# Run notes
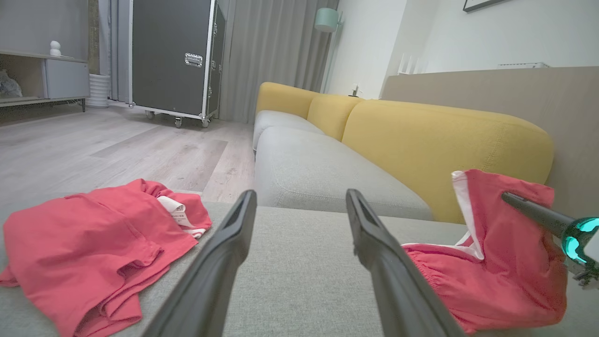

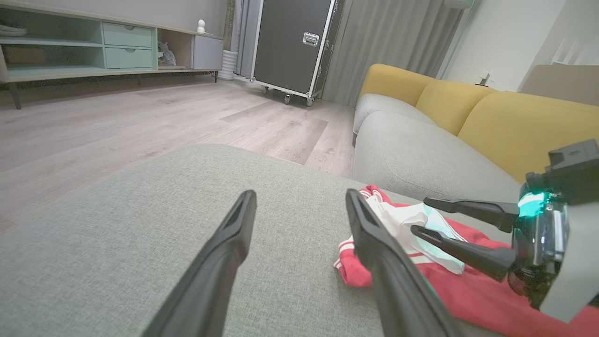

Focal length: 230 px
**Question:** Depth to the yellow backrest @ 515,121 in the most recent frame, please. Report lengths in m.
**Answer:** ~1.01 m

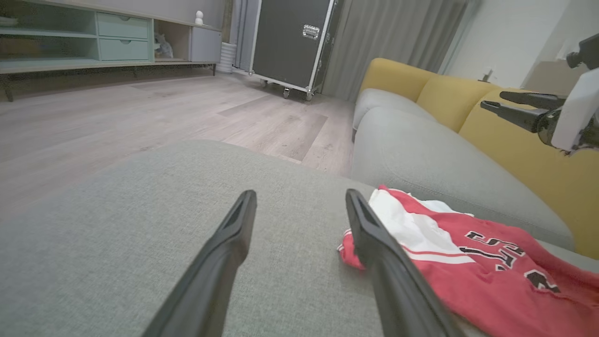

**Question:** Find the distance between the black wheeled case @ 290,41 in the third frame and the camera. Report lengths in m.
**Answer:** ~2.28 m

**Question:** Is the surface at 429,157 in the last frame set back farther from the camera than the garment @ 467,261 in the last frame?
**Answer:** yep

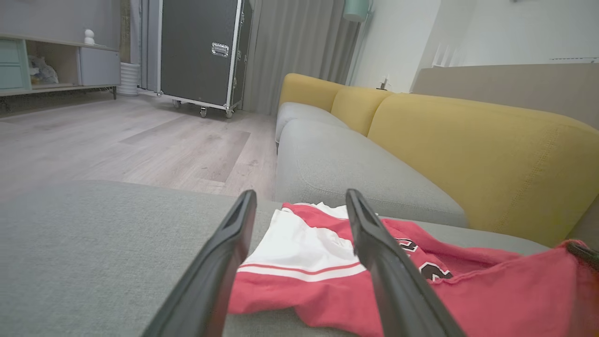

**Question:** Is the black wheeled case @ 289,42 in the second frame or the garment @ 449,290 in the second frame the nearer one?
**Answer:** the garment

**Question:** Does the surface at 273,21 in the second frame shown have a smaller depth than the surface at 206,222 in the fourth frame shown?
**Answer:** nope

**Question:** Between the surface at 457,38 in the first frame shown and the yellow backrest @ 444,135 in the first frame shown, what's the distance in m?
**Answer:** ~1.18 m

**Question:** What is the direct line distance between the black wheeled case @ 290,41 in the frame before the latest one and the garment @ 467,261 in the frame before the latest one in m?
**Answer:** ~2.53 m

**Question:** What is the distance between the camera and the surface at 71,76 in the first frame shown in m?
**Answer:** ~1.91 m

